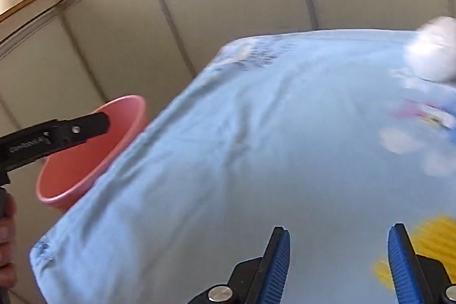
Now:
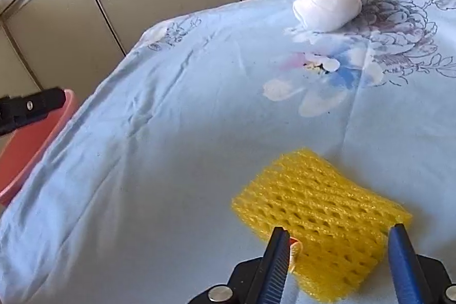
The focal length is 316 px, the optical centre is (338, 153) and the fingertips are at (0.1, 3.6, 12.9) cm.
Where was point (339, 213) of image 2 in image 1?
out of view
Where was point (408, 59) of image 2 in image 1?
out of view
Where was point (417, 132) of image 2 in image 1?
out of view
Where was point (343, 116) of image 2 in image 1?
out of view
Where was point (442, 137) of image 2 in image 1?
out of view
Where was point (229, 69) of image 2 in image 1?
[337, 108]
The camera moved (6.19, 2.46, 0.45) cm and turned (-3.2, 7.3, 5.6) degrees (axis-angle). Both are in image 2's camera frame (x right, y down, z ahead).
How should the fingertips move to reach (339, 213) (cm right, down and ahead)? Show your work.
In image 1: out of view, so can't triangulate
Depth by eye ≈ 14.9 cm
Right of the camera = (x - centre x) * depth / focal length = (339 - 338) * 14.9 / 316 = 0.0 cm
Down from the camera = (y - centre y) * depth / focal length = (213 - 153) * 14.9 / 316 = 2.8 cm
Offset = (right, down, depth) - fingertips = (0.0, 2.8, 14.9) - (0.1, 3.6, 12.9) = (-0.1, -0.8, 2.0) cm
If I closed now, would that point be between the fingertips? no
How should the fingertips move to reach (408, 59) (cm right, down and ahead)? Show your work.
In image 1: out of view, so can't triangulate
Depth by eye ≈ 24.7 cm
Right of the camera ≈ 5.7 cm
Down from the camera ≈ -7.8 cm
Offset = (right, down, depth) - fingertips = (5.7, -7.8, 24.7) - (0.1, 3.6, 12.9) = (5.6, -11.4, 11.8) cm
If I closed now, would that point be between the fingertips? no
